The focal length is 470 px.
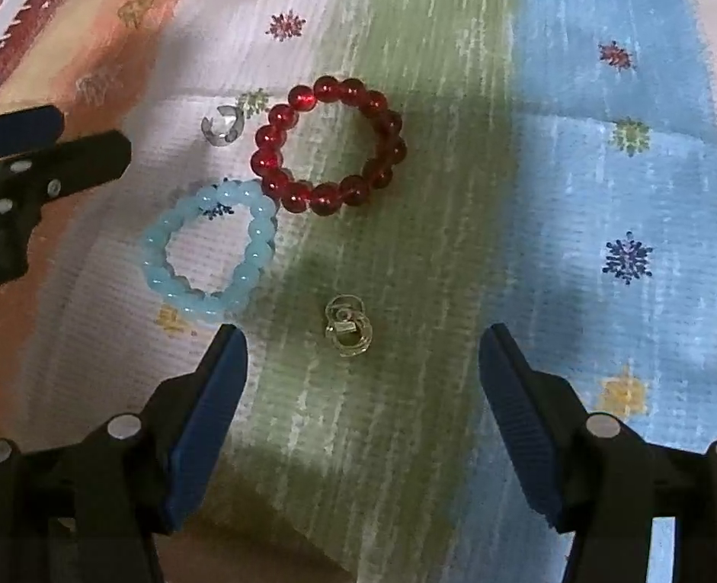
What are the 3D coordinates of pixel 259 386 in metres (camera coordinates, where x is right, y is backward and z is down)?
(-0.041, -0.189, 0.040)

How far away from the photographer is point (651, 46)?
7.67 inches

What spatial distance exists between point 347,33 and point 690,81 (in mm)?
196

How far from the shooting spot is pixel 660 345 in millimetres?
162

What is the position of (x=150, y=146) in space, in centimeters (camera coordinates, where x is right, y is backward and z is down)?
(-11.7, -23.3, -7.7)

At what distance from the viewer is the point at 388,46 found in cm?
22.4

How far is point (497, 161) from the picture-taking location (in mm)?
196

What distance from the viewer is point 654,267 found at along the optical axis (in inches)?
6.73

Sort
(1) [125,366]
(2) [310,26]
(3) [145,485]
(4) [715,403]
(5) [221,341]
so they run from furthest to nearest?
(2) [310,26], (1) [125,366], (4) [715,403], (5) [221,341], (3) [145,485]

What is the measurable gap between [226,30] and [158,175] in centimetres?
10.5

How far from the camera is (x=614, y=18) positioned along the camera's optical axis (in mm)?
203

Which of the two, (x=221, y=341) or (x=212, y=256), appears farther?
(x=212, y=256)

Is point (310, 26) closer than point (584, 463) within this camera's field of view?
No

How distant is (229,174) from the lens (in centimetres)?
21.8

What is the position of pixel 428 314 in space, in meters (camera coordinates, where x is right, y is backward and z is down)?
(0.028, -0.185, 0.009)

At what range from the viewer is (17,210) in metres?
0.096

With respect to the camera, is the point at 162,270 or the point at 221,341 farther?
the point at 162,270

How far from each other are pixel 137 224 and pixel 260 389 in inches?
4.23

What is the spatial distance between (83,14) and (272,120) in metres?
0.244

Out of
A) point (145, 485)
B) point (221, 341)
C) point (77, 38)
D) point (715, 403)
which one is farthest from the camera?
point (77, 38)

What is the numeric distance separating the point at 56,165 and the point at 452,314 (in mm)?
153

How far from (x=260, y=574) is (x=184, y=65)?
268 mm

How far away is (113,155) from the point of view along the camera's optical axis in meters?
0.143
